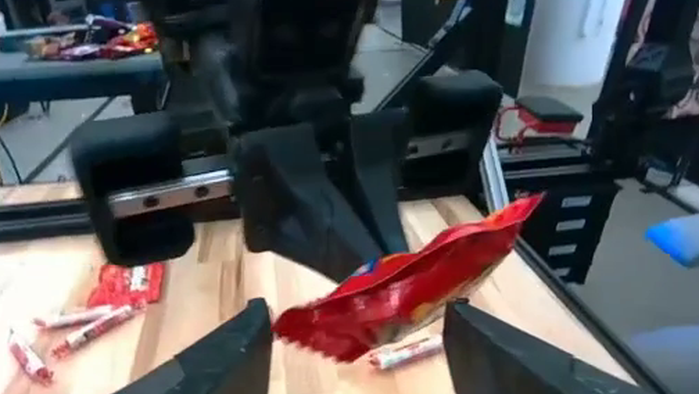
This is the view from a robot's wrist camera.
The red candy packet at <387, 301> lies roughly 1.0 centimeters from the fingertips.
